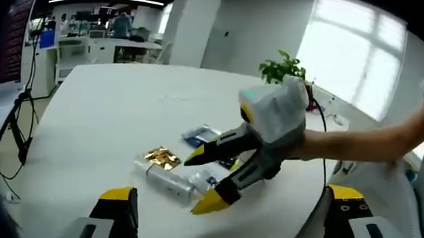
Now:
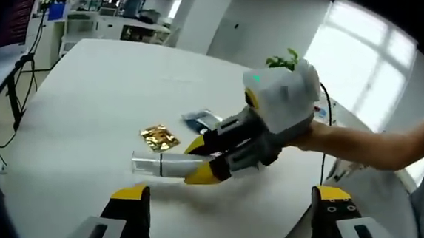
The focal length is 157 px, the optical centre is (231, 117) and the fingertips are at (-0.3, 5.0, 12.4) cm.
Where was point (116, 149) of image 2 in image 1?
[122, 174]
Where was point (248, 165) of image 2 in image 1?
[254, 181]
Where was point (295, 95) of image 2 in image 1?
[284, 106]
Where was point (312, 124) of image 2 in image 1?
[305, 132]
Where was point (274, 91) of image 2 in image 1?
[266, 104]
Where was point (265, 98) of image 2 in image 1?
[258, 111]
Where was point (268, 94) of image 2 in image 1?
[261, 107]
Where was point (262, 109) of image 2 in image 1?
[256, 121]
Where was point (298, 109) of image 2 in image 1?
[289, 119]
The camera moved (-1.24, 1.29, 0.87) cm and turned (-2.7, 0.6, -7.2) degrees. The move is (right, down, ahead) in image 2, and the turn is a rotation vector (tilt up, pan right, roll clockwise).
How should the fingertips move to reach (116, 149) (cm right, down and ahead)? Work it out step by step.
Same point in image 1: (122, 174)
Lens distortion: too large to triangulate
Depth ≈ 21.3 cm
Right of the camera ≈ -19.7 cm
Down from the camera ≈ 5.5 cm
Offset = (right, down, depth) − fingertips = (-19.7, 5.5, 21.3) − (-0.3, 5.0, 12.4) = (-19.4, 0.5, 8.9) cm
Is that point where the fingertips would close? no
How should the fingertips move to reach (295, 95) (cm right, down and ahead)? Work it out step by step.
Same point in image 1: (284, 106)
Lens distortion: too large to triangulate
Depth ≈ 13.6 cm
Right of the camera ≈ 5.9 cm
Down from the camera ≈ -2.1 cm
Offset = (right, down, depth) − fingertips = (5.9, -2.1, 13.6) − (-0.3, 5.0, 12.4) = (6.2, -7.1, 1.2) cm
Is that point where the fingertips would close? no
